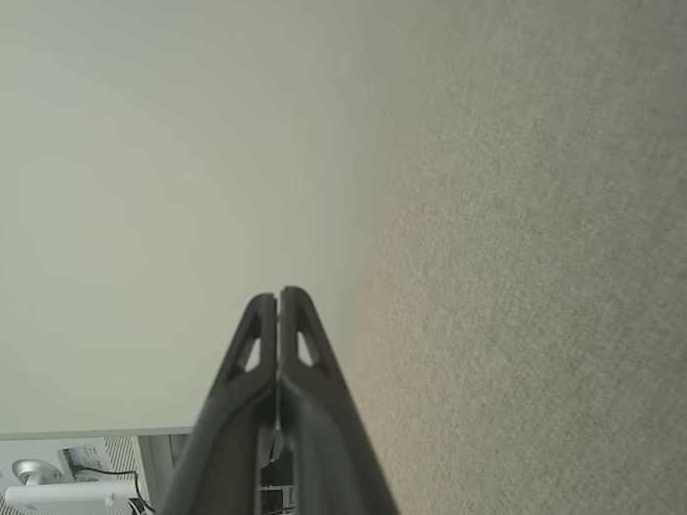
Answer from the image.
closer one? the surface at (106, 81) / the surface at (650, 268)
surface at (650, 268)
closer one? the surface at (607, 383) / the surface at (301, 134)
surface at (607, 383)
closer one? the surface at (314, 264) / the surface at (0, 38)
surface at (0, 38)
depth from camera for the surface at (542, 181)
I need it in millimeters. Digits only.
216
